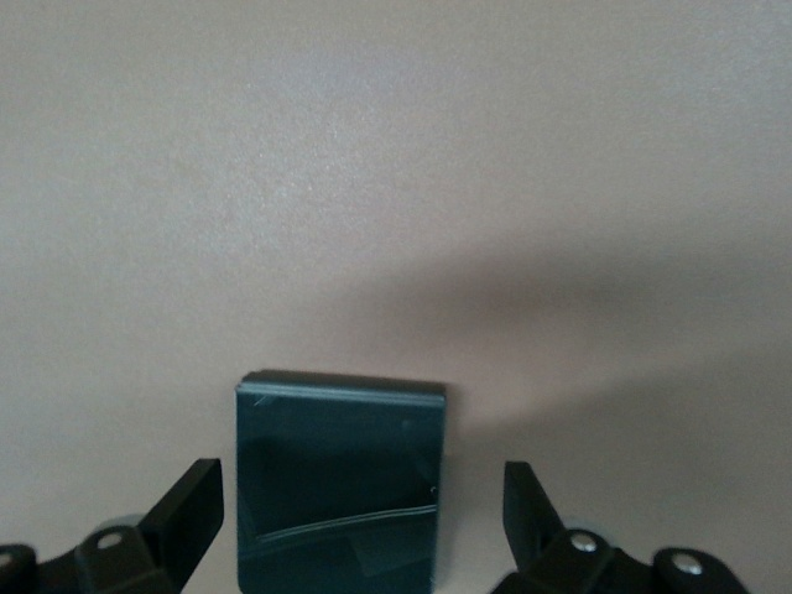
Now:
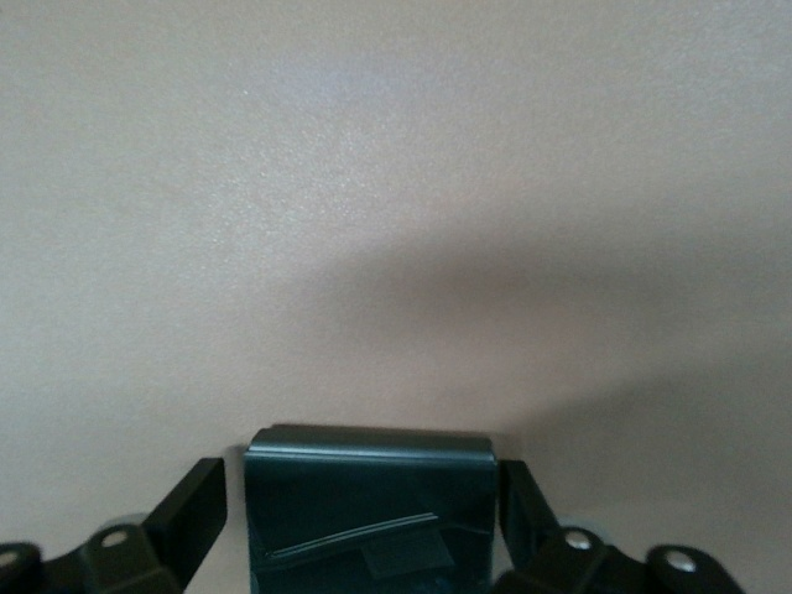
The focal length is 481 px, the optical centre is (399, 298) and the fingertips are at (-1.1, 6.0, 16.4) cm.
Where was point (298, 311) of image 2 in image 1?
[287, 272]
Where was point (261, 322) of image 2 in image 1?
[255, 280]
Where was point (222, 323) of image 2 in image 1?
[221, 281]
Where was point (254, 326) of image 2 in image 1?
[248, 284]
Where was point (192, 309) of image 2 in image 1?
[196, 269]
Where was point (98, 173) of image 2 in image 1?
[120, 149]
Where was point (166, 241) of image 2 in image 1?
[176, 209]
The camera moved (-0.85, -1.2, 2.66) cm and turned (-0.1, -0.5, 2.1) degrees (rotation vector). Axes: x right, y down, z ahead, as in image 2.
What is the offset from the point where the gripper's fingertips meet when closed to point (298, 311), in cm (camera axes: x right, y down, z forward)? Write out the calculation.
Match in image 1: (287, 272)
Lens distortion: small
Without the rotation = (287, 272) rotated by (0.1, 0.5, -2.1) degrees = (291, 275)
Shift in y = 275 − 311 = -36 px
Pixels from centre = 275 − 298 = -23 px
Depth = (focal length × move down − pixels from centre × move ahead) / shift = (481 × (-1.2) − (-23) × 2.66) / (-36) = (-577.2 − (-61.18)) / (-36) = -516.02 / (-36) = 14.3 cm
Right of the camera = (x − centre x) × depth / focal length = (298 − 399) × 14.3 / 481 = -3.0 cm
Down from the camera = (y − centre y) × depth / focal length = (311 − 298) × 14.3 / 481 = 0.4 cm
Offset = (right, down, depth) − fingertips = (-3.0, 0.4, 14.3) − (-1.1, 6.0, 16.4) = (-1.9, -5.6, -2.1) cm
Between the fingers? no
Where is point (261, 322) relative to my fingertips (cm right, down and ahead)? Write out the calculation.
Match in image 1: (255, 280)
Lens distortion: small
Without the rotation = (255, 280) rotated by (0.1, 0.5, -2.1) degrees = (259, 284)
Shift in y = 284 − 322 = -38 px
Pixels from centre = 284 − 298 = -14 px
Depth = (focal length × move down − pixels from centre × move ahead) / shift = (481 × (-1.2) − (-14) × 2.66) / (-38) = (-577.2 − (-37.24)) / (-38) = -539.96 / (-38) = 14.2 cm
Right of the camera = (x − centre x) × depth / focal length = (261 − 399) × 14.2 / 481 = -4.1 cm
Down from the camera = (y − centre y) × depth / focal length = (322 − 298) × 14.2 / 481 = 0.7 cm
Offset = (right, down, depth) − fingertips = (-4.1, 0.7, 14.2) − (-1.1, 6.0, 16.4) = (-3.0, -5.3, -2.2) cm
Between the fingers? no
